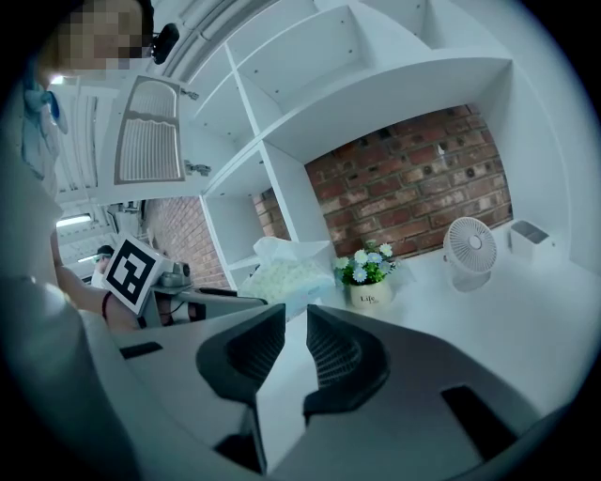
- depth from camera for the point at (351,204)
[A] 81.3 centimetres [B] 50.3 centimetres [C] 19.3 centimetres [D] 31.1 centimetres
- [B]
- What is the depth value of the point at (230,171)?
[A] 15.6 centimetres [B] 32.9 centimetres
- [B]
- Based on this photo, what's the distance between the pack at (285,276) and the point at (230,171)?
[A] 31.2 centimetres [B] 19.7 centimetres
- [A]
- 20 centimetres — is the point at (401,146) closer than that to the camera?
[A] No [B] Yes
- [A]
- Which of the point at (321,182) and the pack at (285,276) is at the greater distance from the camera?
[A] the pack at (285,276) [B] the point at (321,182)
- [B]
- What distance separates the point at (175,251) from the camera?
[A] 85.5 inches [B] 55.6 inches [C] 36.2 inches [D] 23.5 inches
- [B]
